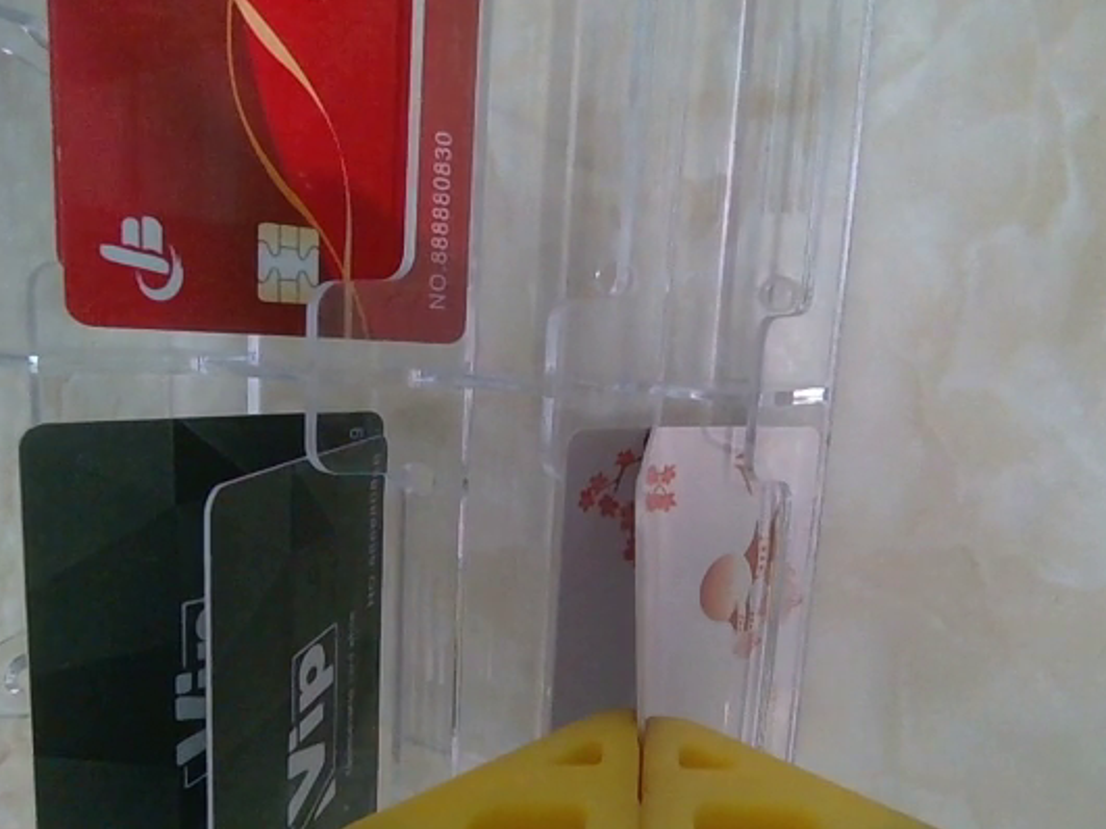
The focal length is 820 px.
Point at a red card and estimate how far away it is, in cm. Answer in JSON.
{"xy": [240, 132], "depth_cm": 10.8}
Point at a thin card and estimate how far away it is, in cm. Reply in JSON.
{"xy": [296, 528], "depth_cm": 12.9}
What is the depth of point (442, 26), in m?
0.119
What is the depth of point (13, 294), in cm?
26.4
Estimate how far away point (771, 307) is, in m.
0.158
